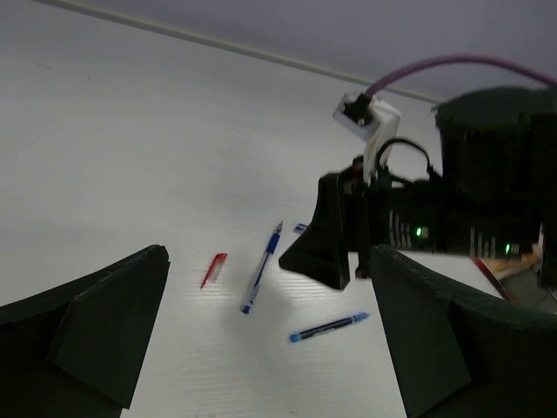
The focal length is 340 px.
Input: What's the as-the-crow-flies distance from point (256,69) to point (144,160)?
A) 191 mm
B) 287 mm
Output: B
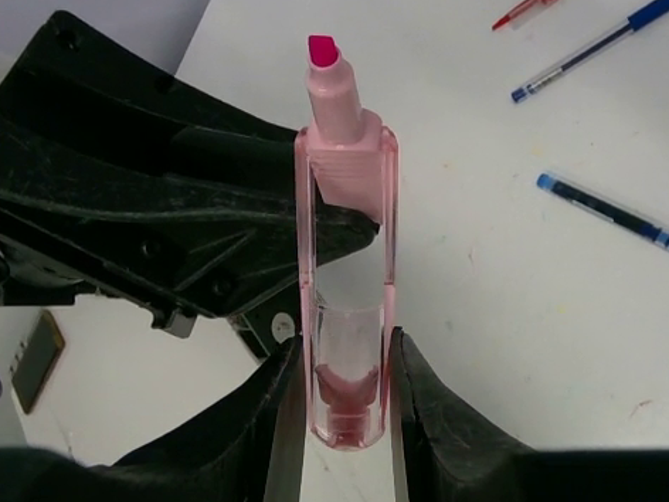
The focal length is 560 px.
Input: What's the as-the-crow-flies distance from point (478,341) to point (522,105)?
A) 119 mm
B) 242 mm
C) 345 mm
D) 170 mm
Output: D
